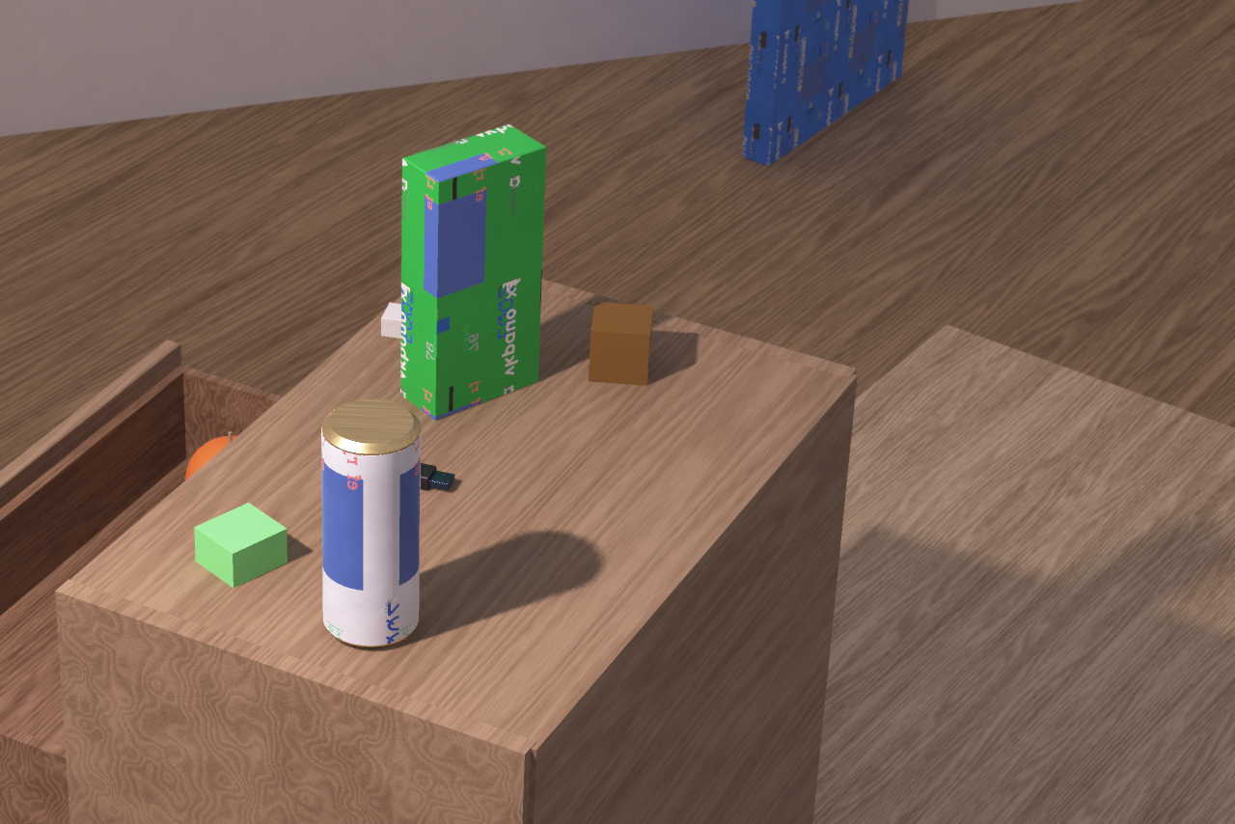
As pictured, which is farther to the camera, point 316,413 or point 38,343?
point 38,343

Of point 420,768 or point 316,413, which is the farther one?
point 316,413

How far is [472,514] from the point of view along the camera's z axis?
70.92 inches

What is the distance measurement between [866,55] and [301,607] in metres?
3.559

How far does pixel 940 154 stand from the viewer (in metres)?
5.050

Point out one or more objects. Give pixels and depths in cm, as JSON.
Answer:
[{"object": "cube", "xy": [620, 343], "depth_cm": 191.9}, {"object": "box", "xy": [471, 270], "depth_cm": 184.9}]

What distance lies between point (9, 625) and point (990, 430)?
1.194 m

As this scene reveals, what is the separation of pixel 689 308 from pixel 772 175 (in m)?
0.465

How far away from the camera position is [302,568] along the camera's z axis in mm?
1747

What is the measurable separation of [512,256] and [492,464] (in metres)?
0.128

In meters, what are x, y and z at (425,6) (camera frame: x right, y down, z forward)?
(-0.320, -0.678, 5.118)

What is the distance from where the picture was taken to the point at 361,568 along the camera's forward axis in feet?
5.420

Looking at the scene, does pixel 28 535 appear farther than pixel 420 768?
Yes

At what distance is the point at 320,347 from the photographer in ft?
14.564

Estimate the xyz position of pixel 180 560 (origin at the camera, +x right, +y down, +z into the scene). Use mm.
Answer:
(-249, 85, 1749)

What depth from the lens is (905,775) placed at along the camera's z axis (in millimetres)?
2497

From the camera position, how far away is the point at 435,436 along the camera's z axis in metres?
1.872

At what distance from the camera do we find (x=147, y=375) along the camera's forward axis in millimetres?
2161
